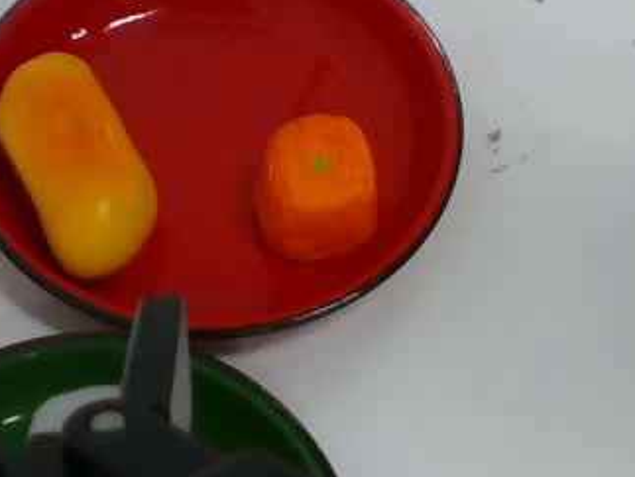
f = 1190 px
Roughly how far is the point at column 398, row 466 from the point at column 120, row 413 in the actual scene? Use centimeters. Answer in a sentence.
The direct distance between the point at column 398, row 466 and the point at column 120, row 413 works out to 39.3 centimeters.

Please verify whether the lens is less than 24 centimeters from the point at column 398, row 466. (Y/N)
N

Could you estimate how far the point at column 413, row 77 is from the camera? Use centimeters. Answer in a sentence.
The point at column 413, row 77 sits 59.8 centimeters from the camera.

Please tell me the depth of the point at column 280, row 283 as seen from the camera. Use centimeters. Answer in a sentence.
The range from the camera to the point at column 280, row 283 is 55.5 centimeters.

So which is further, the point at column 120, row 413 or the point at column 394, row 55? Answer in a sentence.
Measured from the camera, the farther of the point at column 120, row 413 and the point at column 394, row 55 is the point at column 394, row 55.

